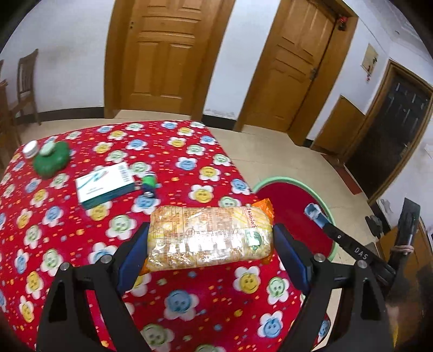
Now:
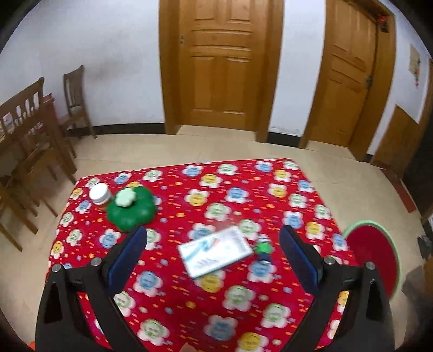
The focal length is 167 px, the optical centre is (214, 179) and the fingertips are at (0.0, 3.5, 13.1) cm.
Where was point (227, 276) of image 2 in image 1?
[113, 206]
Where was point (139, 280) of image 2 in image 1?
[47, 214]
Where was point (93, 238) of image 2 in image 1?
[22, 188]
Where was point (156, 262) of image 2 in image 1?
[61, 198]
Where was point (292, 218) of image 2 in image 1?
[186, 162]
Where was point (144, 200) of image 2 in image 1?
[60, 150]
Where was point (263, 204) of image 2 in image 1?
[159, 151]
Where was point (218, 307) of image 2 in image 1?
[102, 235]
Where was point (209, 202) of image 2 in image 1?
[111, 150]
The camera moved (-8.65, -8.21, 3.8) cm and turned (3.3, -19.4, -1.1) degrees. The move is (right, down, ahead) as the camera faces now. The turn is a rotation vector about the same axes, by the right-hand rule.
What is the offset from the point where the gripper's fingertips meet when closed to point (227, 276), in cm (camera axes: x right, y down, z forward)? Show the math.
Match in image 1: (113, 206)
Lens distortion: too large to triangulate
Depth ≈ 19.8 cm
Right of the camera ≈ 1.7 cm
Down from the camera ≈ 13.2 cm
Offset = (right, down, depth) - fingertips = (1.7, 13.2, 19.8) - (0.0, 3.5, 13.1) = (1.7, 9.7, 6.7) cm
Would closing now pinch that exact spot? no
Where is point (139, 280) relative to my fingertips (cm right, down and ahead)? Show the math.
Match in image 1: (47, 214)
Lens distortion: too large to triangulate
Depth ≈ 18.5 cm
Right of the camera ≈ -10.6 cm
Down from the camera ≈ 14.2 cm
Offset = (right, down, depth) - fingertips = (-10.6, 14.2, 18.5) - (0.0, 3.5, 13.1) = (-10.6, 10.7, 5.4) cm
Would closing now pinch that exact spot? no
